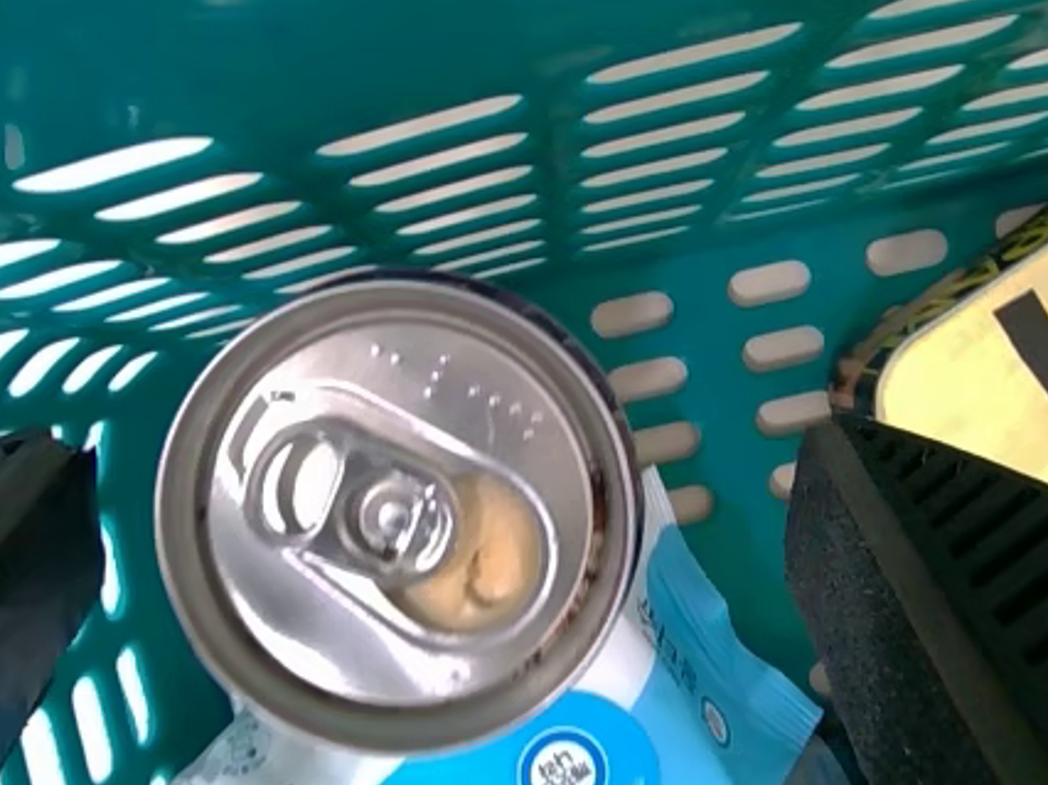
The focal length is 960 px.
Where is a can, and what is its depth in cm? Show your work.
Position in the image: (397, 503)
Endpoints: (172, 602), (624, 428)
Apparent size = √((624 − 172)² + (602 − 428)²) = 484 px
Actual size ≈ 5.5 cm
Depth = focal length × actual size / apparent size = 960 × 5.5 / 484 = 10.9 cm
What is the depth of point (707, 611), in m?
0.23
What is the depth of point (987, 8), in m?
0.12
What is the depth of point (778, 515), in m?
0.26
